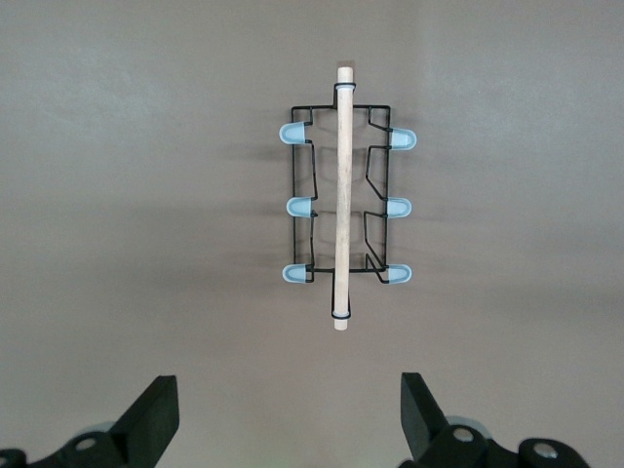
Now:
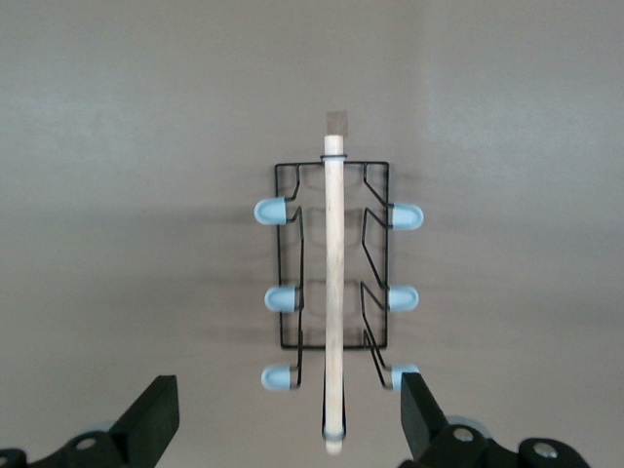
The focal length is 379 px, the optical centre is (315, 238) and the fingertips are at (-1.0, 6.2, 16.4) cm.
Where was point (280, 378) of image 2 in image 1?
[297, 274]
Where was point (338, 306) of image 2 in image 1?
[346, 207]
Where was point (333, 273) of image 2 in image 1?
[343, 180]
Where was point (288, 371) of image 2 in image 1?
[304, 269]
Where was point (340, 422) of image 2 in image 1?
[346, 306]
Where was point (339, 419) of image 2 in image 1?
[345, 303]
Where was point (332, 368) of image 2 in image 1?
[341, 258]
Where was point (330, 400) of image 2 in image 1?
[338, 286]
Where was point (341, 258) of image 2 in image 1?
[350, 168]
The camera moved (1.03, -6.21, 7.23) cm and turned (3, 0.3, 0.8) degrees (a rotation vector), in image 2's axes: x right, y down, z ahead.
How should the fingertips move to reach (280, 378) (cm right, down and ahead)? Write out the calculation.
Match in image 1: (297, 274)
Lens distortion: small
Corrected for the turn = (297, 274) rotated by (-3, -0.3, -0.8) degrees = (296, 294)
Disparity in y = 294 - 378 = -84 px
Pixels from centre = 294 - 238 = 56 px
Depth = (focal length * move down - pixels from centre * move ahead) / disparity = (379 * (-6.21) - 56 * 7.23) / (-84) = (-2353.59 - 404.88) / (-84) = -2758.47 / (-84) = 32.8 cm
Right of the camera ≈ -3.0 cm
Down from the camera ≈ 12.3 cm
Offset = (right, down, depth) - fingertips = (-3.0, 12.3, 32.8) - (-1.0, 6.2, 16.4) = (-2.0, 6.1, 16.4) cm
Between the fingers? no
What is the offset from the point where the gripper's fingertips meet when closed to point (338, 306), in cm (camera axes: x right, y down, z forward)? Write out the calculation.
Match in image 1: (346, 207)
Lens distortion: small
Corrected for the turn = (346, 207) rotated by (-3, -0.3, -0.8) degrees = (344, 227)
Disparity in y = 227 - 306 = -79 px
Pixels from centre = 227 - 238 = -11 px
Depth = (focal length * move down - pixels from centre * move ahead) / disparity = (379 * (-6.21) - (-11) * 7.23) / (-79) = (-2353.59 - (-79.53)) / (-79) = -2274.06 / (-79) = 28.8 cm
Right of the camera = (x - centre x) * depth / focal length = (338 - 315) * 28.8 / 379 = 1.7 cm
Down from the camera = (y - centre y) * depth / focal length = (306 - 238) * 28.8 / 379 = 5.2 cm
Offset = (right, down, depth) - fingertips = (1.7, 5.2, 28.8) - (-1.0, 6.2, 16.4) = (2.7, -1.0, 12.4) cm
Between the fingers? no
